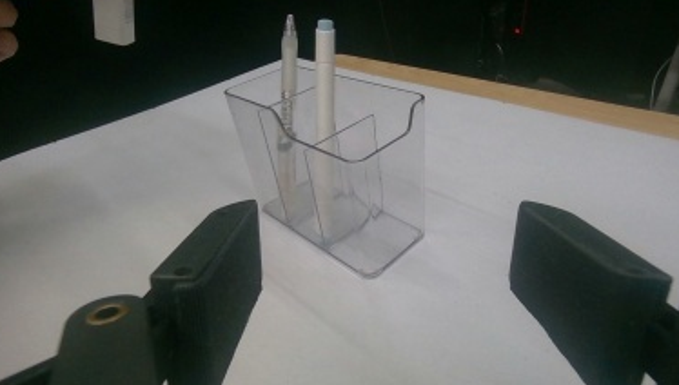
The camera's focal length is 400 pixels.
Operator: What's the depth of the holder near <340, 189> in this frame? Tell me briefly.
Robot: Roughly 219 mm.
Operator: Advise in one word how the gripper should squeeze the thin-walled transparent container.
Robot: Gently
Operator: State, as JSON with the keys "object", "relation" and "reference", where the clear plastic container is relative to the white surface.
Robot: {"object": "clear plastic container", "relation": "on", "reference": "white surface"}
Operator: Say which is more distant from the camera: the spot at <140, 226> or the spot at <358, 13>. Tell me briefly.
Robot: Probably the spot at <358, 13>.
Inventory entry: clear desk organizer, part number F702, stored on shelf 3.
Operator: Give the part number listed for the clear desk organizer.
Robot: Part number F702
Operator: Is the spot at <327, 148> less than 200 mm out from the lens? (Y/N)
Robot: N
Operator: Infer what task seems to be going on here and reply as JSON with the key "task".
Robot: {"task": "putting pens into or taking them out of a desk organizer"}
